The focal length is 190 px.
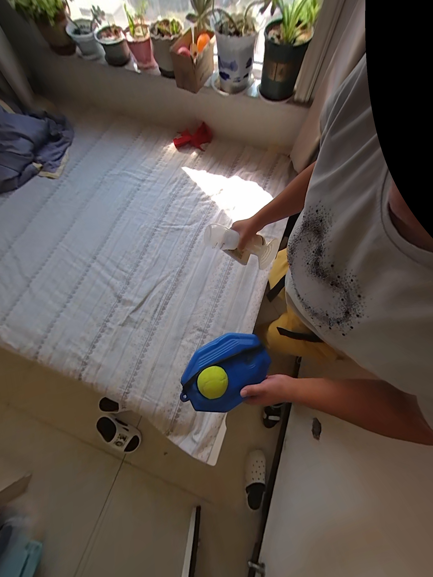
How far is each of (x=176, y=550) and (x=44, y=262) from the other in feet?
5.268

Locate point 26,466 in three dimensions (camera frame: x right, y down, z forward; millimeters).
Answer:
(-1078, 1012, 1075)

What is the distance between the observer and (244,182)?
1.074m

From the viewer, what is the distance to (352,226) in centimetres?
21.8

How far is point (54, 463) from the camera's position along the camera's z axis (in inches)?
44.26

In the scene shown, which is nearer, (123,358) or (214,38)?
(123,358)

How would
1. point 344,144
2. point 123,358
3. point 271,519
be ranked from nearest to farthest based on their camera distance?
point 344,144 → point 123,358 → point 271,519

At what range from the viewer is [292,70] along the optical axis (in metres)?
0.833

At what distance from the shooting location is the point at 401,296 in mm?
185

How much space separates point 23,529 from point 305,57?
253.9 cm

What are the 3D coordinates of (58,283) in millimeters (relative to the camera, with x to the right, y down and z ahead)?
(-771, -23, 925)

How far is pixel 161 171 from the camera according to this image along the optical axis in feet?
3.785

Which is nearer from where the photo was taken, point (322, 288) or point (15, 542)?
point (322, 288)

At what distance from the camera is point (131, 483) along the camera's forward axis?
1047 millimetres

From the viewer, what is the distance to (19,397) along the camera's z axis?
1222 mm

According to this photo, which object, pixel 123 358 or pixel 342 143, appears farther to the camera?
pixel 123 358

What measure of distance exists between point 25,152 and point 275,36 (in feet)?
5.014

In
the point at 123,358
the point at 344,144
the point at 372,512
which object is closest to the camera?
the point at 344,144

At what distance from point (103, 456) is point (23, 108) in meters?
2.289

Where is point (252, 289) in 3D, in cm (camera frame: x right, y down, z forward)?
(16.8, 0.4, 87.7)

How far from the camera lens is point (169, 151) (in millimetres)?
1186

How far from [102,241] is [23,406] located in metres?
1.205

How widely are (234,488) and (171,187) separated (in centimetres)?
169.1
